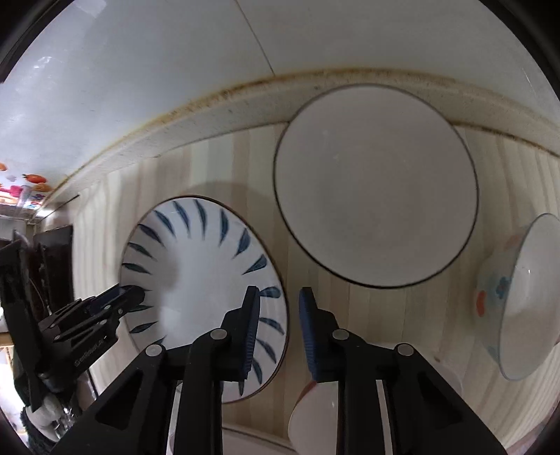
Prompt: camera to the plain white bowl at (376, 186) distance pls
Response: 14.1 cm

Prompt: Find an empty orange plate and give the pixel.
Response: I can't spot any empty orange plate.

